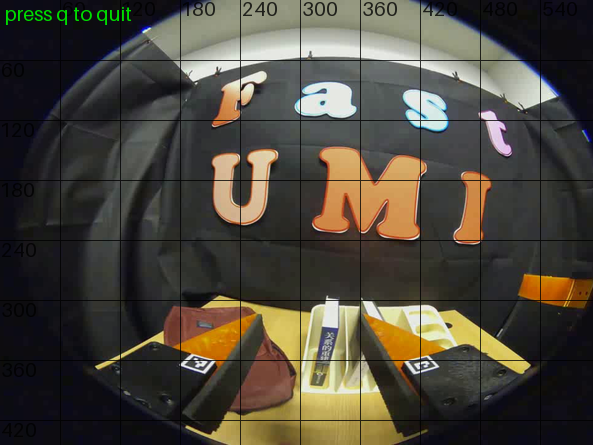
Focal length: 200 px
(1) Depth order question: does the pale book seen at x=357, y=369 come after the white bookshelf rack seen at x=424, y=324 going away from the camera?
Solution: nope
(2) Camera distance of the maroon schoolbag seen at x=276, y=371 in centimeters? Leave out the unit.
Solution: 33
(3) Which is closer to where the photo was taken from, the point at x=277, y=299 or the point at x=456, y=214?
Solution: point at x=456, y=214
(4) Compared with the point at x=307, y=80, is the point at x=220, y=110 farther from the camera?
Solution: yep
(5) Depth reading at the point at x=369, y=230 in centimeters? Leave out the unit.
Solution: 64
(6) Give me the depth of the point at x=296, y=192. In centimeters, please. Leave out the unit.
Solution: 68
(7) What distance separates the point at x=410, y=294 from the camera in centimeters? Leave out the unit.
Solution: 65
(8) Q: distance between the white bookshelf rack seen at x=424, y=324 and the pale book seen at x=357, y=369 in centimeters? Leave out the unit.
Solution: 23
